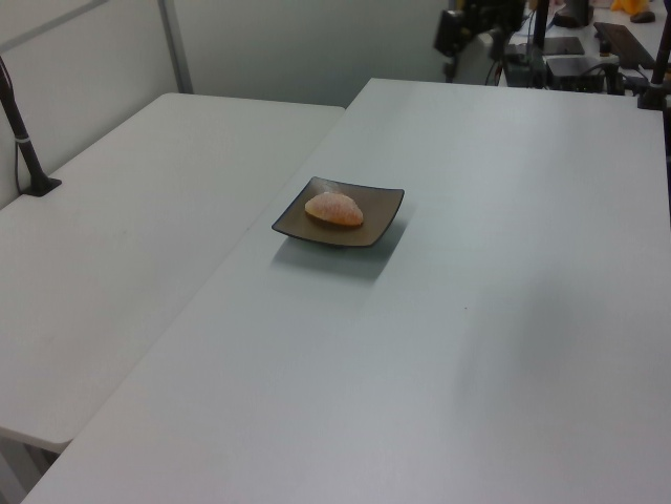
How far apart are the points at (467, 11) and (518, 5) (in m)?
0.095
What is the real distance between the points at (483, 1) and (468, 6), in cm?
2.6
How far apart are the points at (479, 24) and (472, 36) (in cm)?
1.9
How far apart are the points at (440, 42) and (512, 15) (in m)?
0.128
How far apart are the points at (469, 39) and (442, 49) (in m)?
0.040
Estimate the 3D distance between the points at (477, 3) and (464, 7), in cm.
2.3
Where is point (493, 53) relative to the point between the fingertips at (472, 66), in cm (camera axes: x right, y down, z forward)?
3.5, -2.5, 1.1
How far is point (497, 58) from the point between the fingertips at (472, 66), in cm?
4.4
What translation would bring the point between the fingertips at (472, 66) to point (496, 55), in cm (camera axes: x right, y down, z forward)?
3.9, -2.0, 0.6
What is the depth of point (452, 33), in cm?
90.4
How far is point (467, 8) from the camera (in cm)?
90.2
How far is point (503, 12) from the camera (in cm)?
93.5
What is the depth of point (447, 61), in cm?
95.6
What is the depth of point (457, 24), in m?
0.899
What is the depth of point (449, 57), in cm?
94.7
